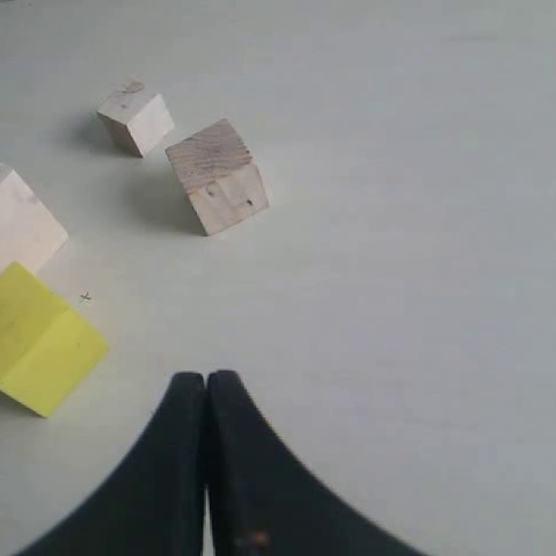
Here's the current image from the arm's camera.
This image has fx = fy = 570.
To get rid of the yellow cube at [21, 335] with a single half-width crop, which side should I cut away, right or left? left
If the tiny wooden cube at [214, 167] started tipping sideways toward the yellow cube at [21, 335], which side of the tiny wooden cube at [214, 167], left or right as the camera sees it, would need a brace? left
